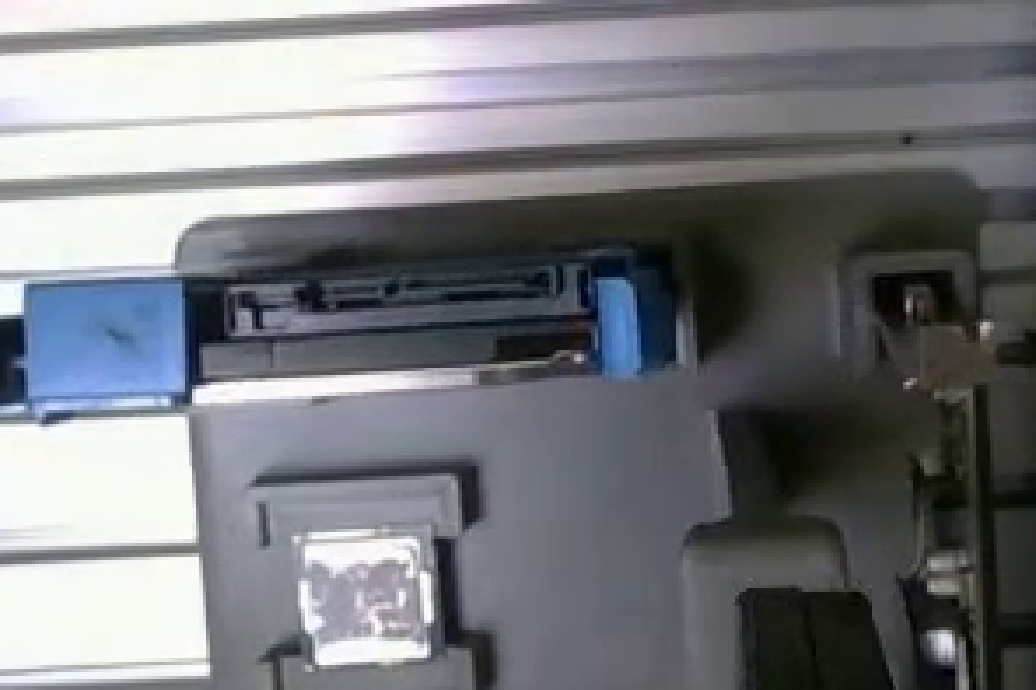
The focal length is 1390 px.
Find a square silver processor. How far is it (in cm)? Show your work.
Location: (365, 583)
Edge pixels: (299, 600), (439, 600)
Apparent size = 439 - 299 = 140 px
True size ≈ 3.6 cm
Distance from the camera = focal length · true size / apparent size = 1390 · 3.6 / 140 = 35.7 cm
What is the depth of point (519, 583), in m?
0.373
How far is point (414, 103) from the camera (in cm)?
37.6
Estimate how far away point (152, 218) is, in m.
0.377
